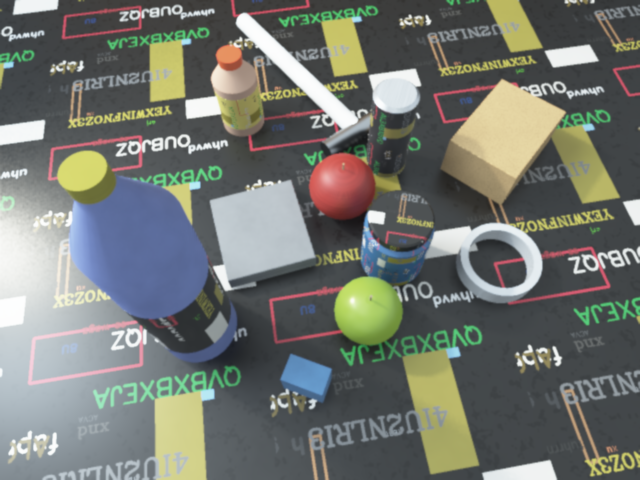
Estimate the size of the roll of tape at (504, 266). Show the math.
True size ≈ 9.0 cm
Edges: (462, 245), (535, 281)
Apparent size = sqrt((535 - 462)^2 + (281 - 245)^2) = 81 px
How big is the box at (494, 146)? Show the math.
True size ≈ 14.3 cm
Edges: (467, 184), (533, 95)
Apparent size = sqrt((533 - 467)^2 + (184 - 95)^2) = 111 px
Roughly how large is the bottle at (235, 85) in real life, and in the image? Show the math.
True size ≈ 12.4 cm
Edges: (228, 46), (244, 135)
Apparent size = sqrt((244 - 228)^2 + (135 - 46)^2) = 90 px
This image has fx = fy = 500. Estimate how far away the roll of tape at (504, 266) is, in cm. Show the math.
Distance = focal length * true size / apparent size = 500 * 9.0 / 81 = 55.6 cm
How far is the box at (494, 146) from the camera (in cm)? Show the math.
Distance = focal length * true size / apparent size = 500 * 14.3 / 111 = 64.4 cm
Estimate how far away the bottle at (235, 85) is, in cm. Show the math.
Distance = focal length * true size / apparent size = 500 * 12.4 / 90 = 68.9 cm
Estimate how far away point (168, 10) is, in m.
0.836
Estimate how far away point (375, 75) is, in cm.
76.1
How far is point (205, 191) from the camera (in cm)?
67.2
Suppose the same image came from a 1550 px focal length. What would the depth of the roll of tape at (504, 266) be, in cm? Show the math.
Distance = focal length * true size / apparent size = 1550 * 9.0 / 81 = 172.2 cm
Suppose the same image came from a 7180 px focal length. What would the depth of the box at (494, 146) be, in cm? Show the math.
Distance = focal length * true size / apparent size = 7180 * 14.3 / 111 = 925.0 cm
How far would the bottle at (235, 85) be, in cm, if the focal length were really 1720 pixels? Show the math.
Distance = focal length * true size / apparent size = 1720 * 12.4 / 90 = 237.0 cm
